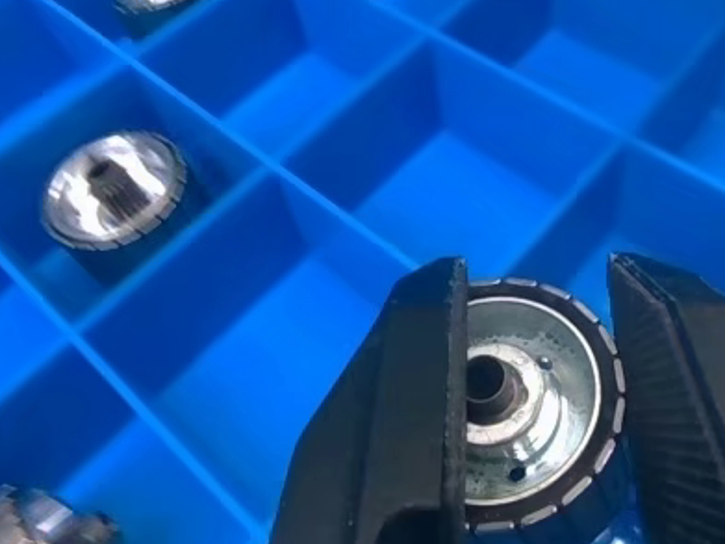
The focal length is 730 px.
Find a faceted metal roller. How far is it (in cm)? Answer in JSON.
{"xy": [121, 194], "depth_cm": 17.2}
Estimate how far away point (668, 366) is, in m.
0.075
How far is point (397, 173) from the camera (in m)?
0.196
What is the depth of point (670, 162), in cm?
15.1
